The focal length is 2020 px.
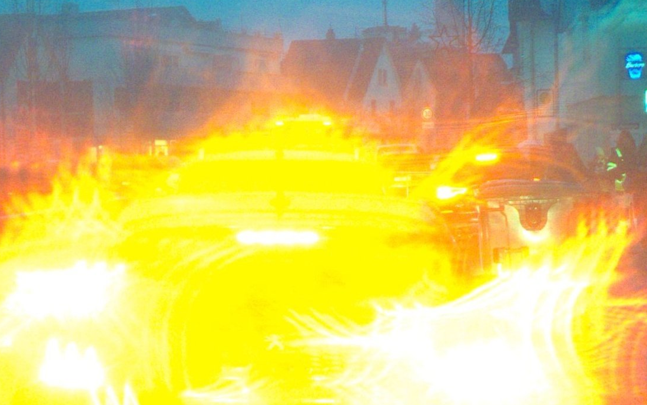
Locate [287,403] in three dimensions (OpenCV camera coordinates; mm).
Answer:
(-106, 587, 5938)

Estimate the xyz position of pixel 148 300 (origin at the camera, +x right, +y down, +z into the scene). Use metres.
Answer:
(-0.53, 0.29, 6.10)

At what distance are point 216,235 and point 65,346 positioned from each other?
808mm

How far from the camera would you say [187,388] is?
19.6 ft

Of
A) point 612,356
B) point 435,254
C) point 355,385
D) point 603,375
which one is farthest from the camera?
point 612,356

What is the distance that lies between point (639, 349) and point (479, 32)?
69.8 ft

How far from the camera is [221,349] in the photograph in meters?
5.96

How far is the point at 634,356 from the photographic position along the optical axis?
15.5m

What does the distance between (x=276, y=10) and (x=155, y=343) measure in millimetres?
1042

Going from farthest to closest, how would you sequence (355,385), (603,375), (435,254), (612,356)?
(612,356), (603,375), (435,254), (355,385)

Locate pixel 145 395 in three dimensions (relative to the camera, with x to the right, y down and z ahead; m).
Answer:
(-0.53, 0.57, 5.99)

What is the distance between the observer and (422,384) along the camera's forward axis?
5980 mm

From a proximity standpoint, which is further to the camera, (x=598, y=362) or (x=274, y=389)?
(x=598, y=362)

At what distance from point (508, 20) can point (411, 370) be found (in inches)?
1243

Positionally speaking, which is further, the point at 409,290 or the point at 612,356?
the point at 612,356

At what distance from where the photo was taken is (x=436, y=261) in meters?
6.29

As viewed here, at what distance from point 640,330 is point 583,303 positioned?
0.91 m

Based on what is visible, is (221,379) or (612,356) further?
(612,356)

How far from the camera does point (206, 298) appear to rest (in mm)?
5969

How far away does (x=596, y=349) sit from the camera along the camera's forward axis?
654 inches

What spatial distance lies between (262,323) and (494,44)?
3138 centimetres

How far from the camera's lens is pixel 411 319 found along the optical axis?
605cm

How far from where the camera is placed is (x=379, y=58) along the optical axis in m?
5.94
